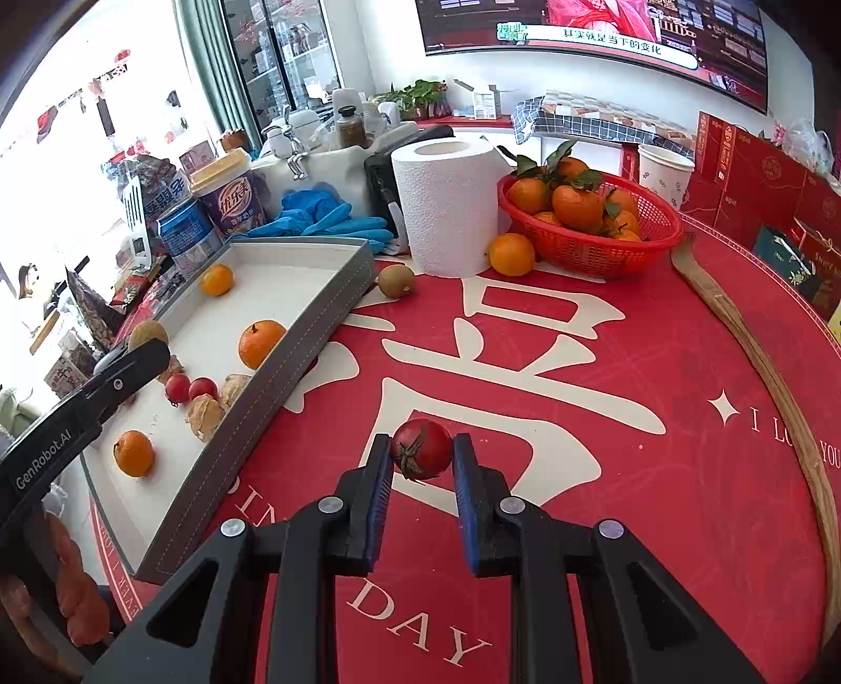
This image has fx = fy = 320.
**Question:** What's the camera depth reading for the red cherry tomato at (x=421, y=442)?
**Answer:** 10.4 centimeters.

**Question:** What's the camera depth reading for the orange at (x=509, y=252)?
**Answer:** 22.3 centimeters.

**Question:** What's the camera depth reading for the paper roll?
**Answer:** 19.1 centimeters.

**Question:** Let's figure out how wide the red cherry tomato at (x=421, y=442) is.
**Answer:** Best guess: 2.1 centimeters.

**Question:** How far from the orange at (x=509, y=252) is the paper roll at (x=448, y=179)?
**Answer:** They're about 7.0 centimeters apart.

